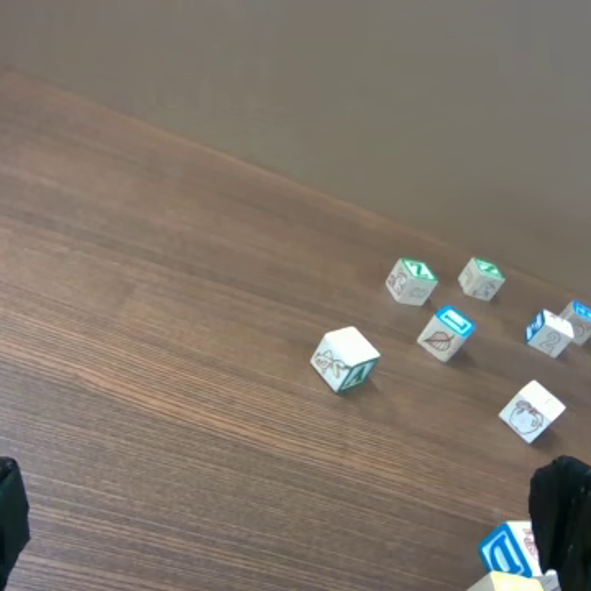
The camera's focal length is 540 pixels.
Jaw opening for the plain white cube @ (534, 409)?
Measured across, the plain white cube @ (534, 409) comes to 0.040 meters.
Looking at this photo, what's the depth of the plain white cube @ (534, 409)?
The distance between the lens and the plain white cube @ (534, 409) is 0.392 meters.
